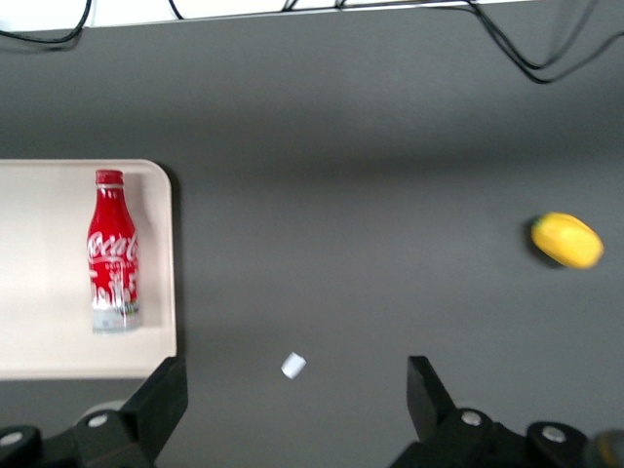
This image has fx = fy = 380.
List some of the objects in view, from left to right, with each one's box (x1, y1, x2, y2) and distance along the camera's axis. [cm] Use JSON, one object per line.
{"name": "white tray", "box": [0, 160, 176, 379], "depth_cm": 45.8}
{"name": "red coca-cola bottle", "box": [88, 170, 140, 332], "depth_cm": 42.3}
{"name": "small white block", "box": [281, 352, 306, 379], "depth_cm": 47.9}
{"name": "yellow fruit", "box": [531, 213, 604, 269], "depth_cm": 43.6}

